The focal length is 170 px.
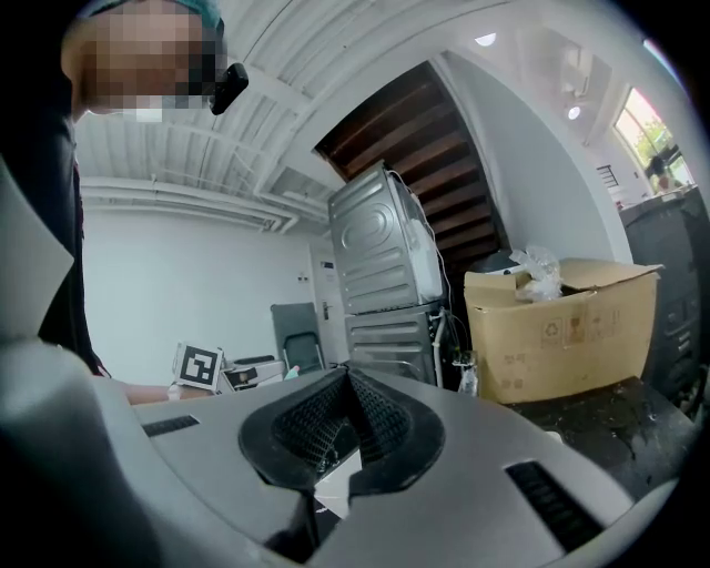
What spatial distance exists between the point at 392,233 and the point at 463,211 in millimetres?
1409

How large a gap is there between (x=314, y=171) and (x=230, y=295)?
1663 mm

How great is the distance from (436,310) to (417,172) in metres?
1.377

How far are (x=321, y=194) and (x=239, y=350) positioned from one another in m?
2.244

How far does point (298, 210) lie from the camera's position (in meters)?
2.106

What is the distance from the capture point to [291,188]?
1.934 metres

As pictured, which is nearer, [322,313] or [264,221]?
[264,221]

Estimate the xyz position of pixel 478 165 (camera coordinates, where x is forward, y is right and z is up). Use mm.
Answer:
(1139, 1131, 1072)

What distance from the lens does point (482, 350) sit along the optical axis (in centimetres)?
36.4

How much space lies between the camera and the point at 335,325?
274.9 cm

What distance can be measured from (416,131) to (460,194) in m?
0.764

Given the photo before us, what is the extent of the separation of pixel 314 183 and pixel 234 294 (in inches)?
66.72

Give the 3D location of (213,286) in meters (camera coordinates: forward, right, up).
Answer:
(1.571, -1.591, -0.040)

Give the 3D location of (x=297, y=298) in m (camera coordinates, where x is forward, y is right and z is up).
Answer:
(2.359, -0.823, -0.229)

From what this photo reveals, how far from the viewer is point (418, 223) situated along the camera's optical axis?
0.879 meters

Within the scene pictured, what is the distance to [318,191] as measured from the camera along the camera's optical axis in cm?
210.9

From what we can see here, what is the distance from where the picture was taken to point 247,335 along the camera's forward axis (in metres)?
1.720

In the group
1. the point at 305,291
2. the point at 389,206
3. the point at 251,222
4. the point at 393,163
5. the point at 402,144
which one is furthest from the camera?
the point at 305,291

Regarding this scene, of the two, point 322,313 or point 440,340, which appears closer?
point 440,340

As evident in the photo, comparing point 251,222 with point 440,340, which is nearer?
point 440,340

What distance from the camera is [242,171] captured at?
1.477 meters

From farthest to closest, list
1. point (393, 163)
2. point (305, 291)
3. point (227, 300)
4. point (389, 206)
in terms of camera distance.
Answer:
point (305, 291), point (227, 300), point (393, 163), point (389, 206)

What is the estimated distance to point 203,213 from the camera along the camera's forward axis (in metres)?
1.476
